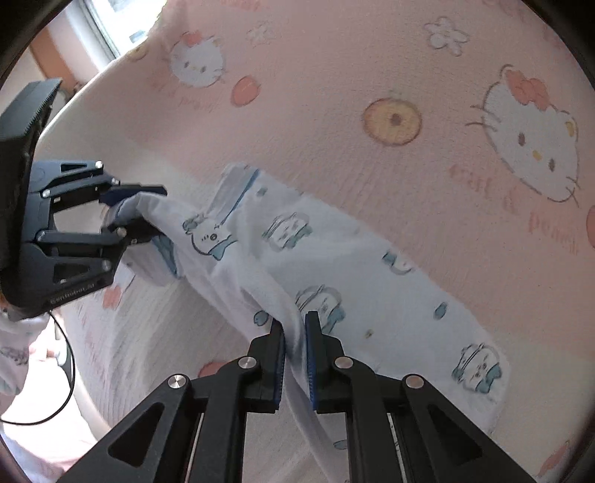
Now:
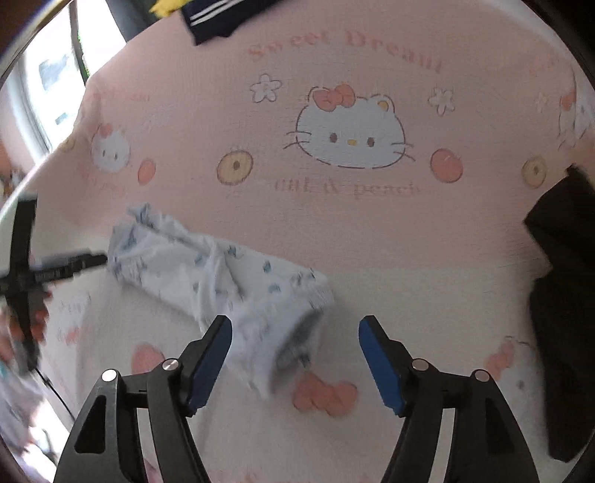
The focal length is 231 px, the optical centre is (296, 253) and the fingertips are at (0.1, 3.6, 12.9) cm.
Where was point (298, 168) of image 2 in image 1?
[480, 160]
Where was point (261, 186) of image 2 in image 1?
[430, 164]
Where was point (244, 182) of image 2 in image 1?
[406, 148]
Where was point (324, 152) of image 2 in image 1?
[510, 153]
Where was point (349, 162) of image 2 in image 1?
[530, 179]
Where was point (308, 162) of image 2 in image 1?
[492, 158]
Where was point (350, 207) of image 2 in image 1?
[524, 240]
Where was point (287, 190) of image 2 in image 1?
[465, 185]
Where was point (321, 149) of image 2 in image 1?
[508, 148]
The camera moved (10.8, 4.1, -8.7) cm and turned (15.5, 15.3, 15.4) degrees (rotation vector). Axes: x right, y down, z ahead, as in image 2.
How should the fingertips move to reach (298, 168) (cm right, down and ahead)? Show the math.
Match in image 1: (480, 160)
Lens distortion: too large to triangulate
Depth by eye: about 31.1 cm
Right of the camera: about 0.2 cm
Down from the camera: about -12.1 cm
Offset = (right, down, depth) - fingertips = (0.2, -12.1, 31.1) - (0.1, 3.6, 12.9) = (0.1, -15.7, 18.2) cm
If I closed now, would that point be between the fingertips? no
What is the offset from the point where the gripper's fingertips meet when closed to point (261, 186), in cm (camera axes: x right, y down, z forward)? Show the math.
Match in image 1: (430, 164)
Lens distortion: too large to triangulate
Depth by eye: about 30.8 cm
Right of the camera: about -4.9 cm
Down from the camera: about -9.3 cm
Offset = (right, down, depth) - fingertips = (-4.9, -9.3, 30.8) - (0.1, 3.6, 12.9) = (-5.0, -12.9, 17.9) cm
If I closed now, would that point be between the fingertips? no
